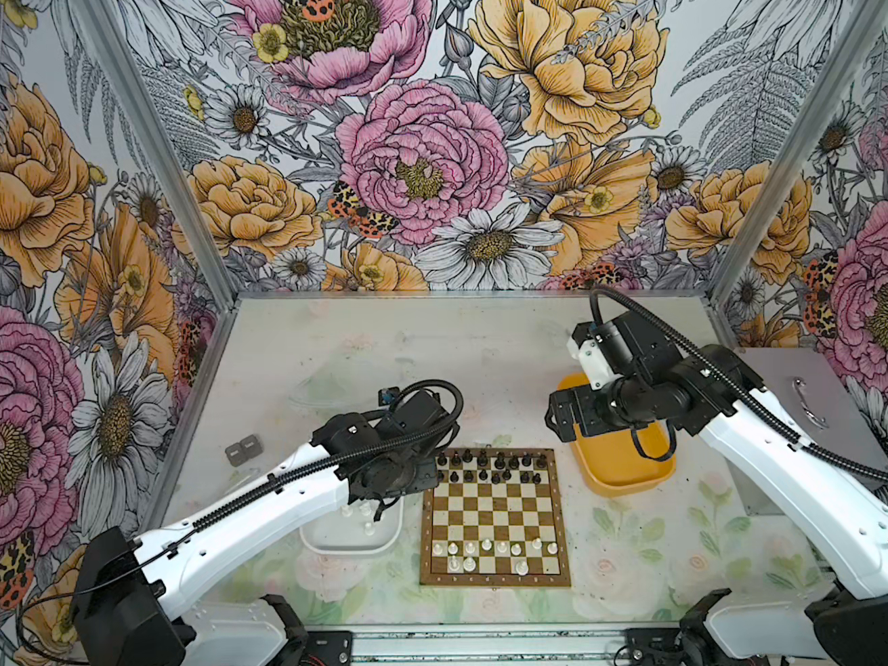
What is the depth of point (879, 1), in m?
0.791
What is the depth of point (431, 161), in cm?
102.7
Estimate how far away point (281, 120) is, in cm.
96.0
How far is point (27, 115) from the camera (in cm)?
69.3
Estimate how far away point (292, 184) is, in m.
1.062
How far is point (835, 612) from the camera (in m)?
0.444
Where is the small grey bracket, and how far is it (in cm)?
(250, 446), 96.2 cm
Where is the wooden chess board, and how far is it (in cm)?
(493, 517), 87.8 cm
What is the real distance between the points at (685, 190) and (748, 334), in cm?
37.3
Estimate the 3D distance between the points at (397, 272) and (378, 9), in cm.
55.5
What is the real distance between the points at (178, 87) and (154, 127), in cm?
8.9
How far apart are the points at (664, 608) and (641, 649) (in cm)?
8.3
